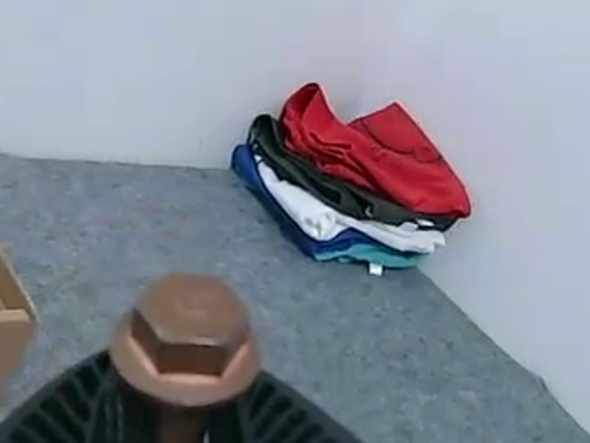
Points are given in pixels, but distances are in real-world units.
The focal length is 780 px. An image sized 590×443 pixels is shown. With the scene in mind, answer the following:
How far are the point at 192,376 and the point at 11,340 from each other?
0.248 m

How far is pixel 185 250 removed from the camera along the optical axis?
1.940 feet

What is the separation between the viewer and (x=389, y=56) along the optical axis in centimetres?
82.1

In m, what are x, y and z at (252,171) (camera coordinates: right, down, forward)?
(-0.040, -0.047, 0.735)

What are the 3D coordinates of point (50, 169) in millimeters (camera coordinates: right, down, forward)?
(-190, -40, 591)

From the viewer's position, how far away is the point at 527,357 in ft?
2.384

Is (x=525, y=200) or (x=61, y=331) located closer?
(x=61, y=331)

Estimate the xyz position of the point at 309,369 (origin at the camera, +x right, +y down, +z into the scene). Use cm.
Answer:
(1.0, 10.3, 54.3)

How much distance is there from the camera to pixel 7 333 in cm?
33.3

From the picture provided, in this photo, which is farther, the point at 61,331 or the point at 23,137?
the point at 23,137

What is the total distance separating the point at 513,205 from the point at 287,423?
0.655 meters

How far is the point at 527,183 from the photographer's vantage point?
0.724 m

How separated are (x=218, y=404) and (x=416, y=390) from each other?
1.634 feet

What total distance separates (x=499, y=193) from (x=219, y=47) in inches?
11.46

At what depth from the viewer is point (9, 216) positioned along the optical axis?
511mm

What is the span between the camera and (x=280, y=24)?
2.265ft

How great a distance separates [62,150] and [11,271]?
274mm

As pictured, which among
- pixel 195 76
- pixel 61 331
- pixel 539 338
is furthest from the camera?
pixel 539 338

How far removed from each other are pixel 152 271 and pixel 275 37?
26.4cm

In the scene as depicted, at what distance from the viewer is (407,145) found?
2.613ft

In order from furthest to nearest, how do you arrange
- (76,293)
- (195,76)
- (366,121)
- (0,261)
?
(366,121) > (195,76) > (76,293) > (0,261)

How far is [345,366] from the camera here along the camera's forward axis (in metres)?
0.572

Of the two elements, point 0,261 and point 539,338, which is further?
point 539,338
